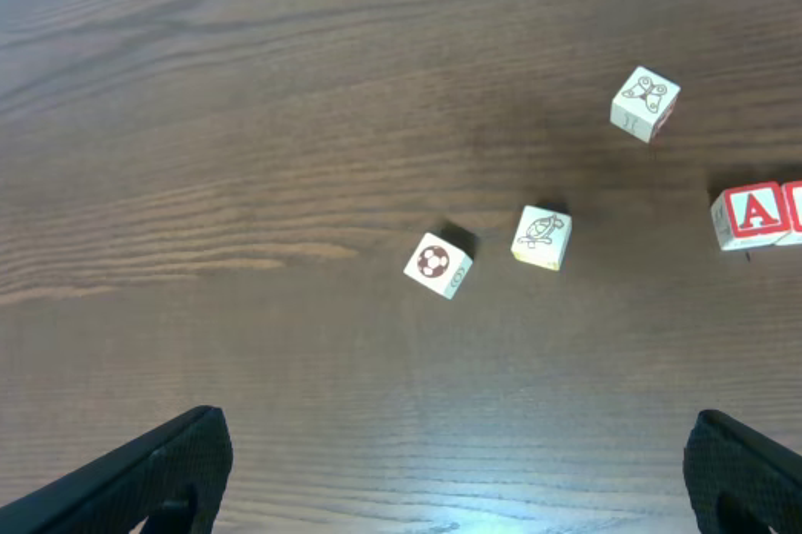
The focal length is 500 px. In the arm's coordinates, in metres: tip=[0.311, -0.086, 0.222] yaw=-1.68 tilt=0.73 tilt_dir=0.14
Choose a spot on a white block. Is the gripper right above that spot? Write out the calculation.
White block: pixel (440, 263)
Where the gripper would land: (530, 398)
Error right in the picture ≈ -0.052 m
Error up in the picture ≈ 0.083 m
Picture right, in the arm's axes = (cos(yaw), sin(yaw)) = (cos(-1.68), sin(-1.68)) = (-0.109, -0.994)
Picture up, in the arm's axes = (-sin(yaw), cos(yaw)) = (0.994, -0.109)
Move = error right × picture right + error up × picture up = -0.052 × (-0.109, -0.994) + 0.083 × (0.994, -0.109) = (0.088, 0.043) m
Goal = tip + move = (0.311, -0.086) + (0.088, 0.043) = (0.399, -0.043) m
Length of the move = √(0.088² + 0.043²) = 0.098 m
Lined up (within 0.02 m)? 0.098 ≥ 0.02, so no
